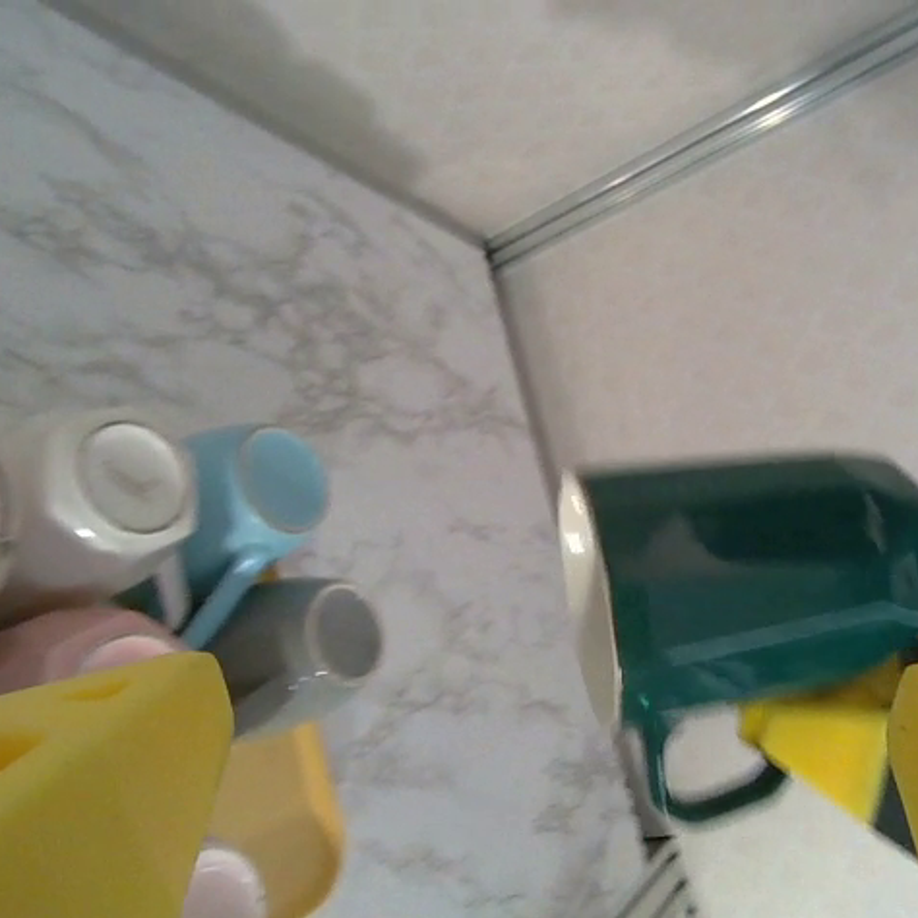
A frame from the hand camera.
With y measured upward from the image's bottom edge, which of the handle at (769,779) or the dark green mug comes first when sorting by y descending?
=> the dark green mug
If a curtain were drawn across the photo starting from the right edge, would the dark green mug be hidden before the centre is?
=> yes
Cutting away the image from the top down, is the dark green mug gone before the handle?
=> yes
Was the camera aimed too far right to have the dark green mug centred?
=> no
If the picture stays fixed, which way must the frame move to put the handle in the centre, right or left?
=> right
